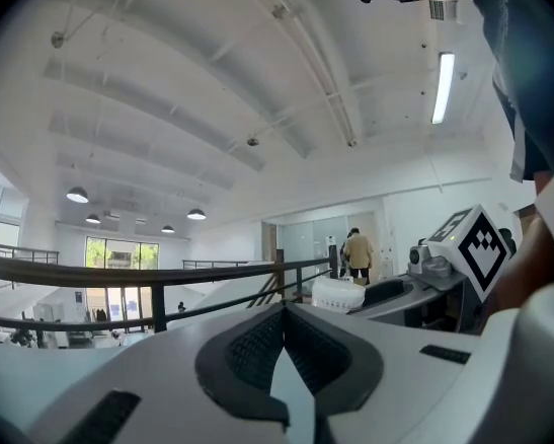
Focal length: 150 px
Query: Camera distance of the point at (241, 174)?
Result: Close to 480.9 cm.
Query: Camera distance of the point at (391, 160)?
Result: Close to 262.9 cm.
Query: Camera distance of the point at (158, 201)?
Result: Close to 494.3 cm.
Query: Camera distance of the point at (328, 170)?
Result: Close to 340.3 cm.
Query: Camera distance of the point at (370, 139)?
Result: Close to 292.8 cm.
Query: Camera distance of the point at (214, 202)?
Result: Close to 565.5 cm.
